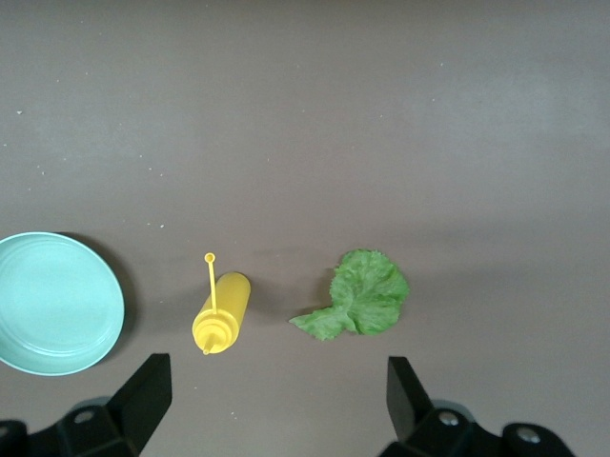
left or right from the gripper to the ruffled lettuce leaf at column 362, row 298 ... Right.
the yellow squeeze bottle at column 221, row 312 separation from fingertips ... 231 millimetres.
gripper approach offset of the ruffled lettuce leaf at column 362, row 298 ... 345 millimetres.
